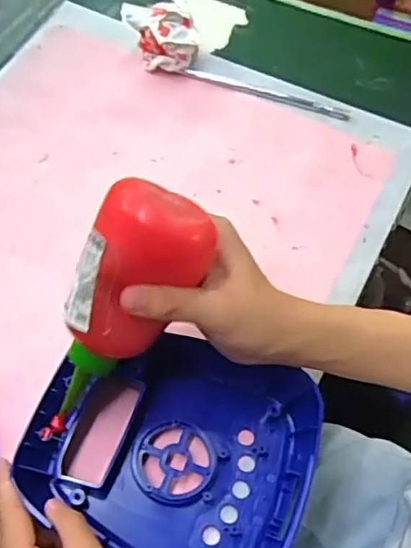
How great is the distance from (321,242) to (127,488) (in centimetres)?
26.4

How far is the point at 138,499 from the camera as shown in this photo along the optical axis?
36.8 cm

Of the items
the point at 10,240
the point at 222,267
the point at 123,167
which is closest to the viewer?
the point at 222,267

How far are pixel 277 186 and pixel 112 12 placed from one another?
0.28 meters

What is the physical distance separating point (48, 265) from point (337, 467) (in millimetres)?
324

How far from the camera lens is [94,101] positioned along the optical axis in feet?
1.87

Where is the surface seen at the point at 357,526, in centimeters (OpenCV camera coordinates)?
(13.8, 23.1, 51.3)

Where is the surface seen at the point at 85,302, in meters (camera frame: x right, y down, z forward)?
(-0.066, 0.016, 0.311)

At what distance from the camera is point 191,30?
22.15 inches

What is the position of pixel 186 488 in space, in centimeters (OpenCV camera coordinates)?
(-1.3, 14.4, 37.1)

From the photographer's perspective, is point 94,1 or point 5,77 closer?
point 5,77

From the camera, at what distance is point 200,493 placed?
368 mm

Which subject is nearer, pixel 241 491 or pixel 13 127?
pixel 241 491

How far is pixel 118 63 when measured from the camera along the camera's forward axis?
1.941 feet

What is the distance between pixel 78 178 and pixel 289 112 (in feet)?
0.70

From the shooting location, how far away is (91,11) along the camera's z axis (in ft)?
2.06

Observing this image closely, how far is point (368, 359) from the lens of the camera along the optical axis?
37.4 centimetres

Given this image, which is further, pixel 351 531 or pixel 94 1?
pixel 94 1

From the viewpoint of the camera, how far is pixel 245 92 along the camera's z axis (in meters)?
0.59

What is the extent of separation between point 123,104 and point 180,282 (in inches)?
11.98

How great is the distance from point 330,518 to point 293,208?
28.4 cm

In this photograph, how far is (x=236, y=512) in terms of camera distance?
0.37 meters

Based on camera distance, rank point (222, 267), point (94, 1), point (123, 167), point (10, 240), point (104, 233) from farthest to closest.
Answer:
point (94, 1), point (123, 167), point (10, 240), point (222, 267), point (104, 233)
